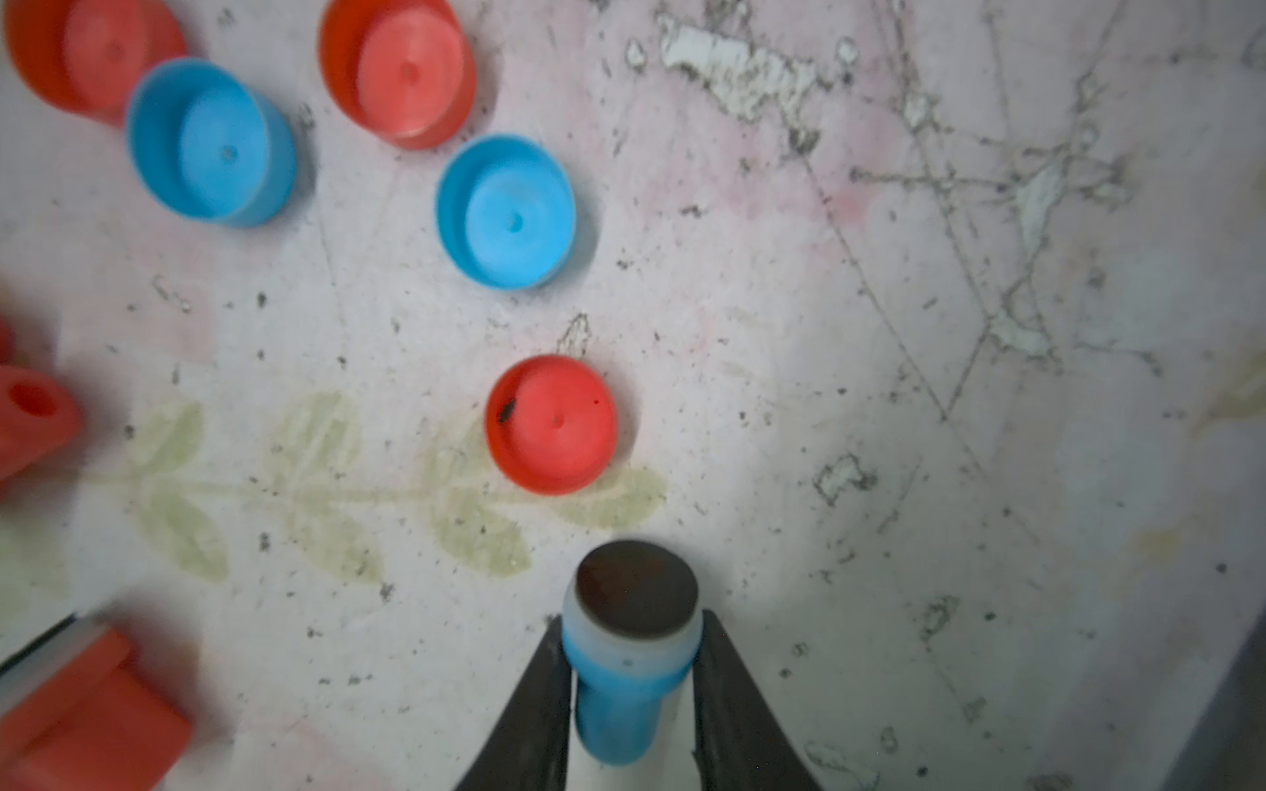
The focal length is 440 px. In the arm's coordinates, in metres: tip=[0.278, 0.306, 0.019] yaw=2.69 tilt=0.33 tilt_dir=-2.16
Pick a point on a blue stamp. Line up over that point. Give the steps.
Blue stamp: pixel (633, 658)
Spot straight below the gripper: (629, 639)
Error right in the picture: about 0.000 m
Error up in the picture: about 0.010 m (measured parallel to the ground, though from here the point appears below the landing spot)
Picture right, in the arm's axes = (cos(yaw), sin(yaw)) = (cos(2.69), sin(2.69)) = (-0.900, 0.436)
Picture up, in the arm's axes = (-sin(yaw), cos(yaw)) = (-0.436, -0.900)
Move = error right * picture right + error up * picture up = 0.000 * (-0.900, 0.436) + 0.010 * (-0.436, -0.900) = (-0.004, -0.009) m
New position = tip + move = (0.278, 0.306) + (-0.004, -0.009) = (0.274, 0.297) m
Length of the move = sqrt((-0.004)^2 + (-0.009)^2) = 0.010 m
Lined up already (within 0.02 m)? 0.010 < 0.02, so yes
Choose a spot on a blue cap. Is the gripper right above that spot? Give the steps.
Blue cap: pixel (508, 211)
Spot straight below the gripper: (629, 639)
Error right in the picture: about -0.024 m
Error up in the picture: about 0.083 m
Picture right, in the arm's axes = (cos(yaw), sin(yaw)) = (cos(2.69), sin(2.69)) = (-0.900, 0.436)
Picture up, in the arm's axes = (-sin(yaw), cos(yaw)) = (-0.436, -0.900)
Move = error right * picture right + error up * picture up = -0.024 * (-0.900, 0.436) + 0.083 * (-0.436, -0.900) = (-0.015, -0.085) m
New position = tip + move = (0.278, 0.306) + (-0.015, -0.085) = (0.263, 0.221) m
Length of the move = sqrt((-0.015)^2 + (-0.085)^2) = 0.086 m
Lined up (within 0.02 m)? 0.086 >= 0.02, so no
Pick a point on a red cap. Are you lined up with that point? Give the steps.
Red cap: pixel (552, 424)
Spot straight below the gripper: (629, 639)
Error right in the picture: about -0.016 m
Error up in the picture: about 0.043 m
Picture right, in the arm's axes = (cos(yaw), sin(yaw)) = (cos(2.69), sin(2.69)) = (-0.900, 0.436)
Picture up, in the arm's axes = (-sin(yaw), cos(yaw)) = (-0.436, -0.900)
Move = error right * picture right + error up * picture up = -0.016 * (-0.900, 0.436) + 0.043 * (-0.436, -0.900) = (-0.004, -0.046) m
New position = tip + move = (0.278, 0.306) + (-0.004, -0.046) = (0.274, 0.260) m
Length of the move = sqrt((-0.004)^2 + (-0.046)^2) = 0.046 m
Lined up (within 0.02 m)? 0.046 >= 0.02, so no
